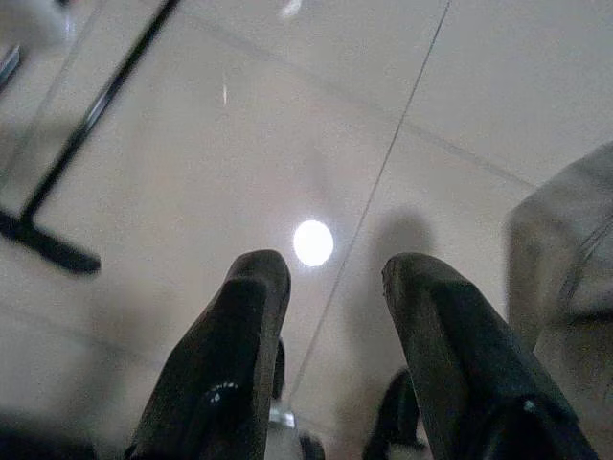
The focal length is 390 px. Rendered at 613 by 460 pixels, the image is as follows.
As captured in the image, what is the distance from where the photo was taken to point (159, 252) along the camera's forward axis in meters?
0.66

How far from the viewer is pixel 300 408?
2.184 feet

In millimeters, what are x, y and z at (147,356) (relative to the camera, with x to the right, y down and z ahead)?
(-268, 208, 643)

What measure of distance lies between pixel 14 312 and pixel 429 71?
85.1 cm

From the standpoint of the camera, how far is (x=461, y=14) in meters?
0.79

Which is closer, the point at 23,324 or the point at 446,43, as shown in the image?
the point at 23,324

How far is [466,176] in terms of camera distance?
75.2cm

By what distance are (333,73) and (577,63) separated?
1.815 feet

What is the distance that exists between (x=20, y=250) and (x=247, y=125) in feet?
1.40

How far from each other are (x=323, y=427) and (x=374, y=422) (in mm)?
92

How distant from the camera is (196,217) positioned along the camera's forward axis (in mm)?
669

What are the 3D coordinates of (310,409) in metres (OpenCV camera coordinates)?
(0.005, 0.309, 0.670)

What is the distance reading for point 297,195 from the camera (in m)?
0.70

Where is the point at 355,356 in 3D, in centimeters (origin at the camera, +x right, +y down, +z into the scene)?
(8.5, 22.2, 68.7)

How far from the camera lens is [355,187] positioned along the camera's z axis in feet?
2.35

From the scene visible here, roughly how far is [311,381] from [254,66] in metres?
0.57

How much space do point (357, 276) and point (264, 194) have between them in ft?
0.73

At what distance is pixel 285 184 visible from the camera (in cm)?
69.6

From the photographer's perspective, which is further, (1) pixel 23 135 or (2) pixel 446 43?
(2) pixel 446 43

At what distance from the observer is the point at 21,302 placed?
62.2cm
